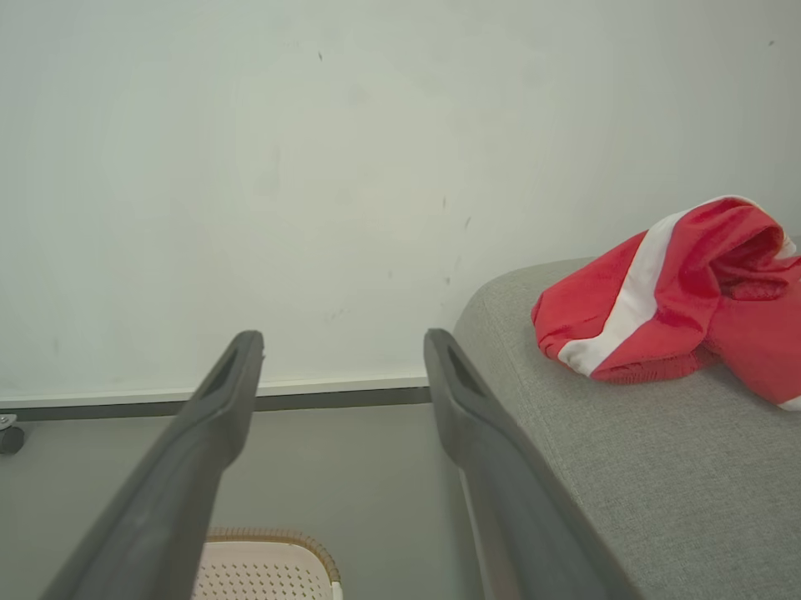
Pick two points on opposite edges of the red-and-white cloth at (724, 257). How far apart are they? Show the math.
Physical size ~ 11.4 cm
Edge pixels: (708, 363), (734, 197)
Size in the image = sqrt((734 - 708)**2 + (363 - 197)**2) = 168 px
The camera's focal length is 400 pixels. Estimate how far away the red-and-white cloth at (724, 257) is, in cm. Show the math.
Distance from the camera = focal length * physical size / size in the image = 400 * 11.4 / 168 = 27.1 cm
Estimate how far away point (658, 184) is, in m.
0.545
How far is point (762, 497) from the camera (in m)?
0.196
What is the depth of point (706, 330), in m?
0.250
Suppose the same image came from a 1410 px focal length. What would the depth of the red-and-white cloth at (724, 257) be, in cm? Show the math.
Distance from the camera = focal length * physical size / size in the image = 1410 * 11.4 / 168 = 95.7 cm
